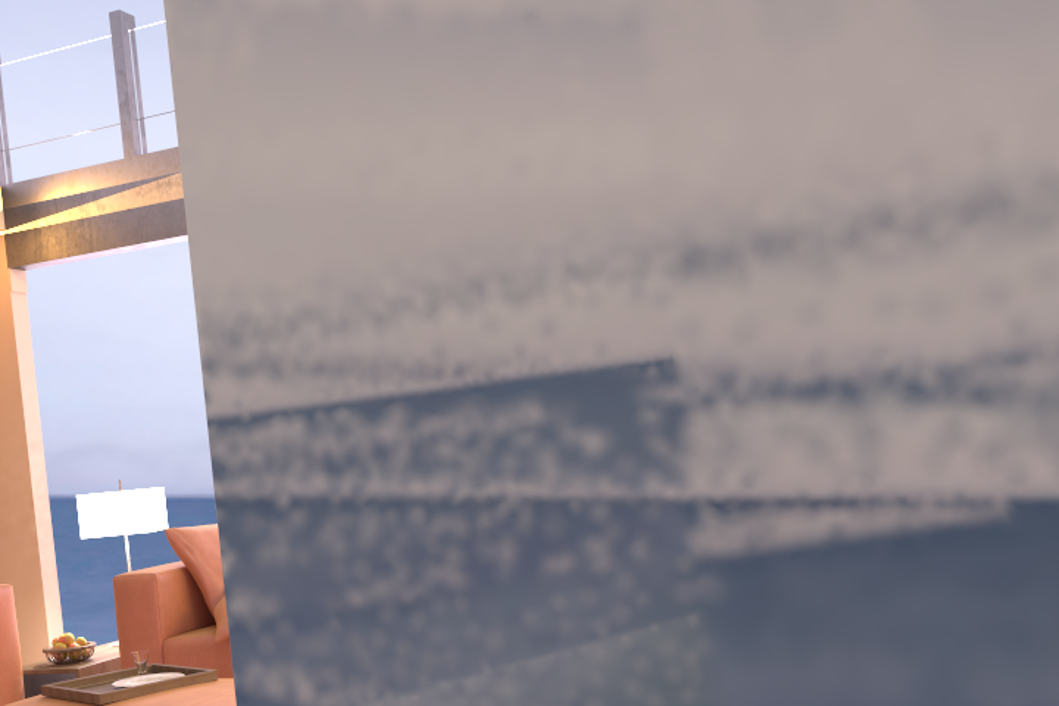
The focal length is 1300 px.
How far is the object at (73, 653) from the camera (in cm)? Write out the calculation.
Opposite edges: (43, 654), (95, 650)
Actual size ≈ 23.6 cm
Size in pixels = √((95 - 43)² + (654 - 650)²) = 52 px
Distance = focal length · actual size / size in pixels = 1300 · 23.6 / 52 = 590.0 cm
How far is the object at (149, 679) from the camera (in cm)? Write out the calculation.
Opposite edges: (112, 686), (180, 672)
Actual size ≈ 23.2 cm
Size in pixels = √((180 - 112)² + (686 - 672)²) = 69 px
Distance = focal length · actual size / size in pixels = 1300 · 23.2 / 69 = 437.1 cm
